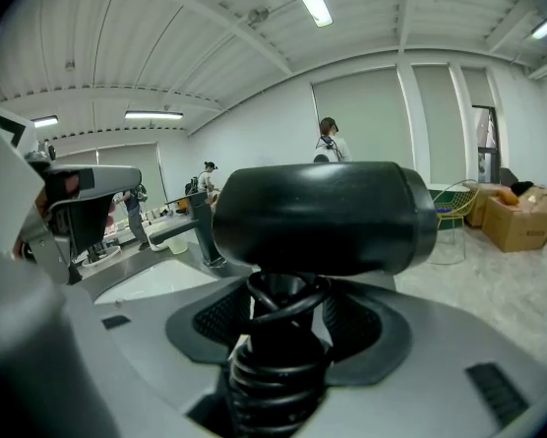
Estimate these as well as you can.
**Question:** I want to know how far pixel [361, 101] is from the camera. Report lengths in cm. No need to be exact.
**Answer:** The camera sees pixel [361, 101] at a depth of 169 centimeters.

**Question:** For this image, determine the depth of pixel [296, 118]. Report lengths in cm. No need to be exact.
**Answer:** From the viewpoint of this photo, pixel [296, 118] is 229 centimeters away.

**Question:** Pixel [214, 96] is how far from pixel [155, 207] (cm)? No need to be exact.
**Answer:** The straight-line distance between pixel [155, 207] and pixel [214, 96] is 340 centimeters.

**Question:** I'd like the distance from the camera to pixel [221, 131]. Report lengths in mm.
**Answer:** The range from the camera to pixel [221, 131] is 3305 millimeters.

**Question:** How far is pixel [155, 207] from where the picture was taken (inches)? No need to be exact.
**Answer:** Pixel [155, 207] is at a depth of 150 inches.

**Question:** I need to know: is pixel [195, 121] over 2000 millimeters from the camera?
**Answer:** yes

